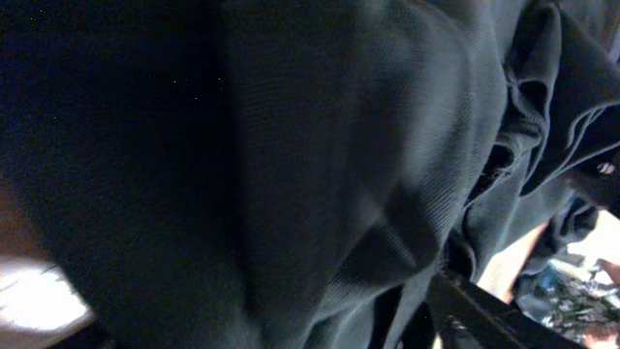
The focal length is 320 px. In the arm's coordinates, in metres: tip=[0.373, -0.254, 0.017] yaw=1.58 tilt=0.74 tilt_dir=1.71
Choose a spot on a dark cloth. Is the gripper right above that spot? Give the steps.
Dark cloth: pixel (248, 199)
Going straight down, the gripper lands at: (309, 286)
Offset right in the picture ≈ -0.017 m
Offset up in the picture ≈ 0.032 m
Picture right, in the arm's axes = (cos(yaw), sin(yaw)) = (cos(1.58), sin(1.58)) = (-0.009, 1.000)
Picture up, in the arm's axes = (-sin(yaw), cos(yaw)) = (-1.000, -0.009)
Move = offset right × picture right + offset up × picture up = -0.017 × (-0.009, 1.000) + 0.032 × (-1.000, -0.009) = (-0.032, -0.017) m
Goal = tip + move = (0.373, -0.254) + (-0.032, -0.017) = (0.341, -0.271) m
Distance to move = √((-0.032)² + (-0.017)²) = 0.036 m
Lined up (within 0.02 m)? 0.036 ≥ 0.02, so no
